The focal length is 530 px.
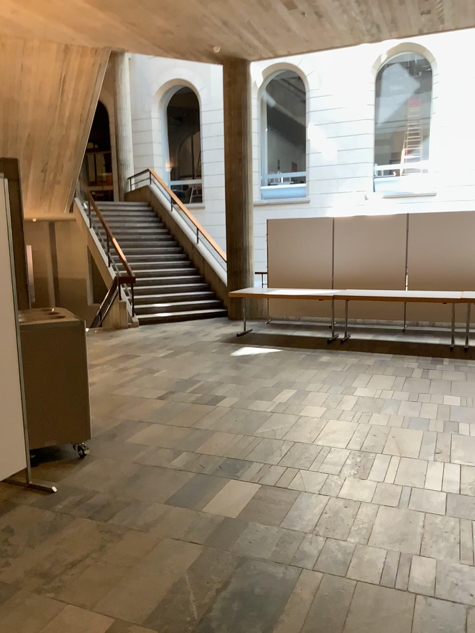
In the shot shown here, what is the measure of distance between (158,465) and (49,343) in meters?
1.13

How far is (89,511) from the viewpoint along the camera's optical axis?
3.04 m

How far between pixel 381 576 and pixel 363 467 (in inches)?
46.1

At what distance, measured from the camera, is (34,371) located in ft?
11.5

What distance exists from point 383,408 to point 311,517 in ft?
6.50

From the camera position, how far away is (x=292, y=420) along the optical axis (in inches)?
177

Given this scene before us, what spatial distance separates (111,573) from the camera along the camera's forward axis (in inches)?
97.2

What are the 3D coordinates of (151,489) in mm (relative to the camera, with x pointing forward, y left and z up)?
(3303, 536, -1128)

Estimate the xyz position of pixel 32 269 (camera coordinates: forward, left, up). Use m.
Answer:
(4.99, 1.93, 0.38)

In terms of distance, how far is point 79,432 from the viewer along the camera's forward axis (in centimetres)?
389

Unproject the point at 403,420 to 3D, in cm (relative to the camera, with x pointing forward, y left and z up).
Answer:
(438, -139, -92)

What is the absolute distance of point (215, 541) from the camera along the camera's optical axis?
8.88 feet

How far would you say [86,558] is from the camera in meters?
2.59

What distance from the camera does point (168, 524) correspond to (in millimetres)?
2887

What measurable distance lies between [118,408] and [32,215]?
1.97 metres

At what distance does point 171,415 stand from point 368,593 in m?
2.68

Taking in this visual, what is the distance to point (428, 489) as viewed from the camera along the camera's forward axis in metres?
3.21

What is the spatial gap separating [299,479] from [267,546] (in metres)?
0.79
